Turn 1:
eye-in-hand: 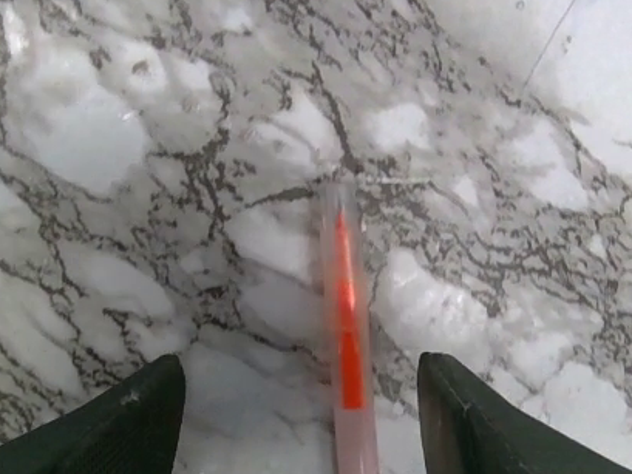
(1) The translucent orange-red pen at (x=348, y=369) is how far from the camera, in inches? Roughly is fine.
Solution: Approximately 6in.
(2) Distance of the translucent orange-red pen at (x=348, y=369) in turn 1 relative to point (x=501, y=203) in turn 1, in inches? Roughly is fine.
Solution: Roughly 2in.
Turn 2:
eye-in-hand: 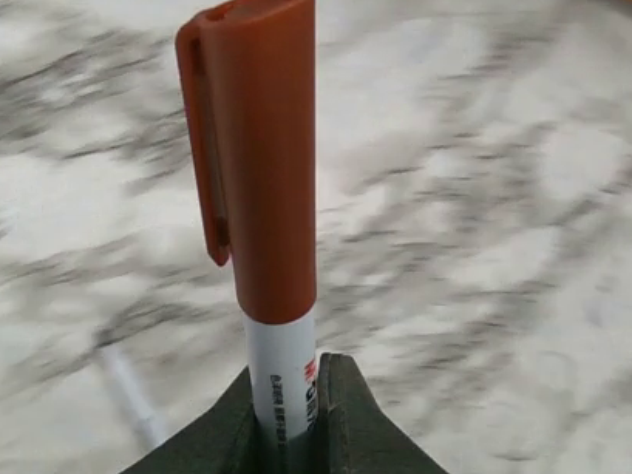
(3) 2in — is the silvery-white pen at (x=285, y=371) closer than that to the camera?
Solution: No
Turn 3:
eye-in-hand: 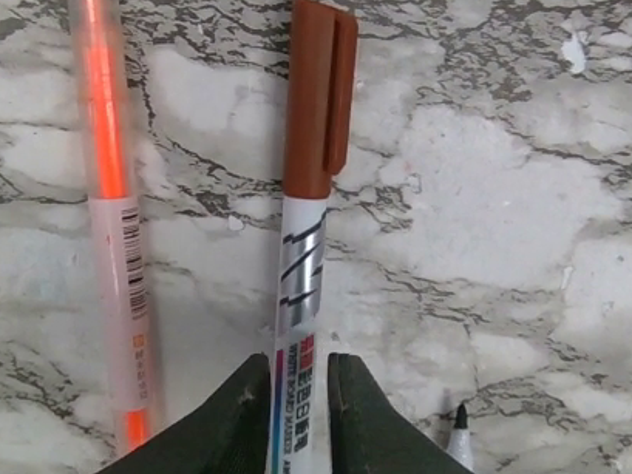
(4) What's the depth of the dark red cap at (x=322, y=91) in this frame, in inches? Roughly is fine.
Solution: Somewhere near 6in.
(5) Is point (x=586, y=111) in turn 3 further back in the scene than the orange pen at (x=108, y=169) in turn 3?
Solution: Yes
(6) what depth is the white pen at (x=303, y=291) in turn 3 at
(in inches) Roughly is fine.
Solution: About 6in.
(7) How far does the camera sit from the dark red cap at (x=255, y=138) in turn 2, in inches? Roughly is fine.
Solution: Depth: 3in.
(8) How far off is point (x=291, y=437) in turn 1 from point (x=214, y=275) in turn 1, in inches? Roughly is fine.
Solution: 2in or so.
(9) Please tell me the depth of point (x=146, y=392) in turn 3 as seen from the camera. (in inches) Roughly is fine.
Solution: Its depth is about 6in.
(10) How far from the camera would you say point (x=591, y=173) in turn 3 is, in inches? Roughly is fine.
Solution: It's roughly 7in from the lens.
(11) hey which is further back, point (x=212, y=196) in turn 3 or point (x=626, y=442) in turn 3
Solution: That would be point (x=626, y=442) in turn 3.
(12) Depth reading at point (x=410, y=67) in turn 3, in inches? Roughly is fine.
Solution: About 6in.
